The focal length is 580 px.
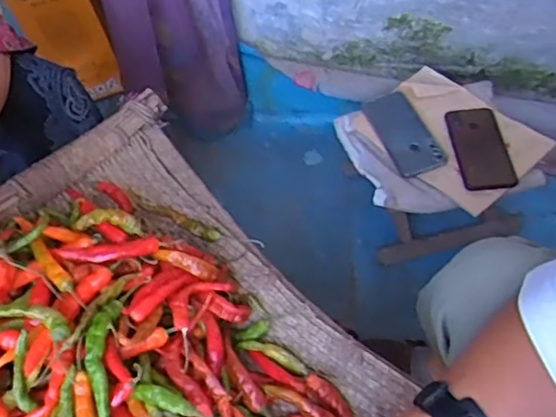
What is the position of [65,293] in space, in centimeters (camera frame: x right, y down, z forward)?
(-19.2, 7.7, 52.4)

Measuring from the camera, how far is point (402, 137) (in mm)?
933

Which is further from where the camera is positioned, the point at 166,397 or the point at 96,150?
the point at 96,150

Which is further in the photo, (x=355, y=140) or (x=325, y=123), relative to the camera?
(x=325, y=123)

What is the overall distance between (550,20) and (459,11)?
16.2 centimetres

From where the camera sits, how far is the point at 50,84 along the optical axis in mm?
629

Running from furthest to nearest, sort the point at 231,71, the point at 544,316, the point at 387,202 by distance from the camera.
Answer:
1. the point at 231,71
2. the point at 387,202
3. the point at 544,316

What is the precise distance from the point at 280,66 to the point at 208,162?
22.5cm

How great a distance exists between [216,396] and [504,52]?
33.95 inches

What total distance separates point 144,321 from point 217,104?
673 mm

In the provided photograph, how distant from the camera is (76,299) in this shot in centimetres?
52.1

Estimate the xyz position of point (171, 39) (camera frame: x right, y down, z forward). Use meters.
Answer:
(-0.186, -0.295, 1.012)

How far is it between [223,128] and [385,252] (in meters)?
0.404

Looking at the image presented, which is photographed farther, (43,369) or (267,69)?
(267,69)

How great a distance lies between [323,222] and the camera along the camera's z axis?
104.9cm

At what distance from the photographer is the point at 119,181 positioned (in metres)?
0.669

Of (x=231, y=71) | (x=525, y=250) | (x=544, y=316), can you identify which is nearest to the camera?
(x=544, y=316)

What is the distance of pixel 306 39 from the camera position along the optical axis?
1066 mm

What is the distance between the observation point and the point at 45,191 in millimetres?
624

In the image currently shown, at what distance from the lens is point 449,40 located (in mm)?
1056

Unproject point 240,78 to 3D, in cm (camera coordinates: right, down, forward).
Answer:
(-7.0, -24.4, 109.5)

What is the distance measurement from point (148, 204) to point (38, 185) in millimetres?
117

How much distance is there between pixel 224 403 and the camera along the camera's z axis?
19.81 inches
